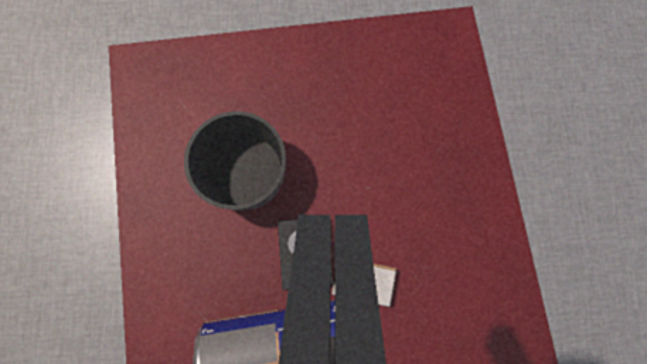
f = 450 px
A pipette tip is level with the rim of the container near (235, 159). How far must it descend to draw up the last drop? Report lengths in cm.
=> 6.2
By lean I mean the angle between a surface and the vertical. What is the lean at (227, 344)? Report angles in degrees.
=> 58
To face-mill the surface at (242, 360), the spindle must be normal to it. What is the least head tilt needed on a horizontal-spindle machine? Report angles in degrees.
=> 81
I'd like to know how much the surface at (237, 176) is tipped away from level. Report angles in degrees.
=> 0
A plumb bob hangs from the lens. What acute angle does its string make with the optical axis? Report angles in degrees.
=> 8
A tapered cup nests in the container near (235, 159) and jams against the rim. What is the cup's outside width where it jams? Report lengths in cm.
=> 7.6
